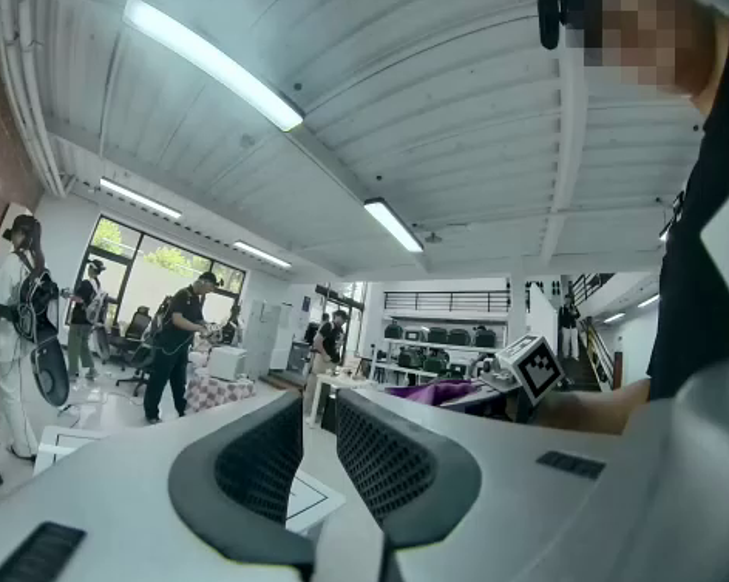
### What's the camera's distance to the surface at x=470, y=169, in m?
about 2.25 m

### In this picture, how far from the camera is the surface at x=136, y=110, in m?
about 1.30 m

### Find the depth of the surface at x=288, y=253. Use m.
about 5.02 m

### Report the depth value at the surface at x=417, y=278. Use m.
about 5.09 m

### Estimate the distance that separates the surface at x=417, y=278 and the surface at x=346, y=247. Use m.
about 1.68 m

